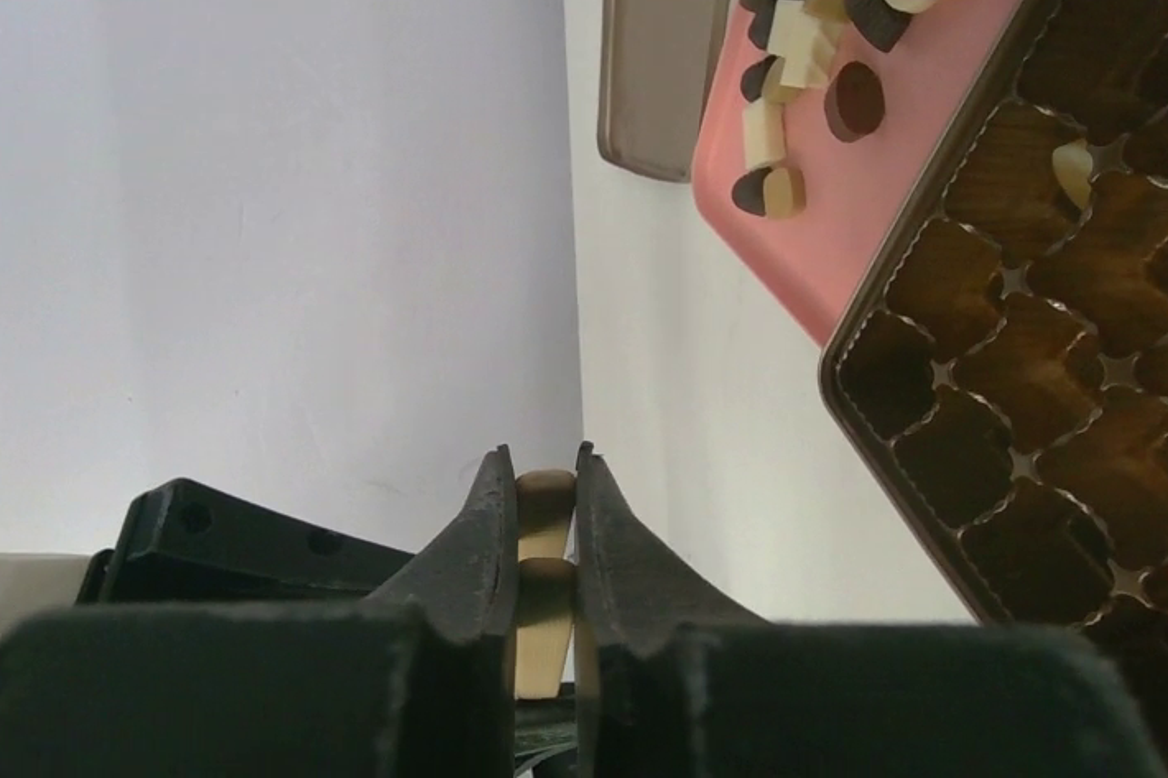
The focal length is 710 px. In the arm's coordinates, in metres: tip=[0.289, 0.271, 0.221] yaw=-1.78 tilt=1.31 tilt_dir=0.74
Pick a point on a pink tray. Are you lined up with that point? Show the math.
Pink tray: pixel (808, 252)
Going straight down, the gripper lands at: (1109, 391)
Error right in the picture: about -0.203 m
Error up in the picture: about 0.015 m
Picture right, in the arm's axes = (cos(yaw), sin(yaw)) = (cos(-1.78), sin(-1.78)) = (-0.208, -0.978)
Picture up, in the arm's axes = (-sin(yaw), cos(yaw)) = (0.978, -0.208)
Move = error right * picture right + error up * picture up = -0.203 * (-0.208, -0.978) + 0.015 * (0.978, -0.208) = (0.057, 0.195) m
Goal = tip + move = (0.289, 0.271) + (0.057, 0.195) = (0.346, 0.466) m
Length of the move = sqrt(0.057^2 + 0.195^2) = 0.203 m
Lined up (within 0.02 m)? 0.203 >= 0.02, so no
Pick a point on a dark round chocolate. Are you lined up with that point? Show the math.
Dark round chocolate: pixel (750, 201)
Going straight down, the gripper lands at: (1109, 391)
Error right in the picture: about -0.244 m
Error up in the picture: about 0.040 m
Picture right, in the arm's axes = (cos(yaw), sin(yaw)) = (cos(-1.78), sin(-1.78)) = (-0.208, -0.978)
Picture up, in the arm's axes = (-sin(yaw), cos(yaw)) = (0.978, -0.208)
Move = error right * picture right + error up * picture up = -0.244 * (-0.208, -0.978) + 0.040 * (0.978, -0.208) = (0.090, 0.230) m
Goal = tip + move = (0.289, 0.271) + (0.090, 0.230) = (0.379, 0.501) m
Length of the move = sqrt(0.090^2 + 0.230^2) = 0.247 m
Lined up (within 0.02 m)? 0.247 >= 0.02, so no
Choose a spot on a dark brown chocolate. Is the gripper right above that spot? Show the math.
Dark brown chocolate: pixel (857, 91)
Going straight down, the gripper lands at: (1109, 391)
Error right in the picture: about -0.164 m
Error up in the picture: about 0.095 m
Picture right, in the arm's axes = (cos(yaw), sin(yaw)) = (cos(-1.78), sin(-1.78)) = (-0.208, -0.978)
Picture up, in the arm's axes = (-sin(yaw), cos(yaw)) = (0.978, -0.208)
Move = error right * picture right + error up * picture up = -0.164 * (-0.208, -0.978) + 0.095 * (0.978, -0.208) = (0.127, 0.141) m
Goal = tip + move = (0.289, 0.271) + (0.127, 0.141) = (0.416, 0.412) m
Length of the move = sqrt(0.127^2 + 0.141^2) = 0.190 m
Lined up (within 0.02 m)? 0.190 >= 0.02, so no
